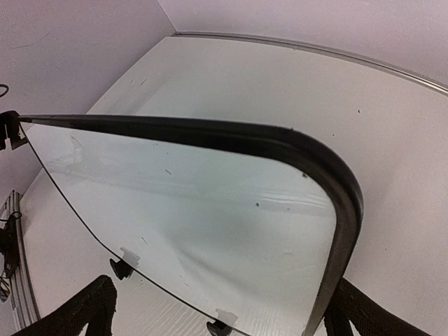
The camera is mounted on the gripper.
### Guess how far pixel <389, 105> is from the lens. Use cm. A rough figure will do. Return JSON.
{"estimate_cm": 26}

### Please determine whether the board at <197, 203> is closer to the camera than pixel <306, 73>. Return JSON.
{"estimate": true}

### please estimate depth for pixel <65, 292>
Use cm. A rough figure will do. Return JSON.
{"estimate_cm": 32}

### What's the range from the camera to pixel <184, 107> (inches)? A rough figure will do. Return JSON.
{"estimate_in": 17}

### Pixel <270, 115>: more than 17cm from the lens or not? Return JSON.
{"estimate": true}

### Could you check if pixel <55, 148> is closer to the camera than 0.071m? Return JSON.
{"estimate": false}

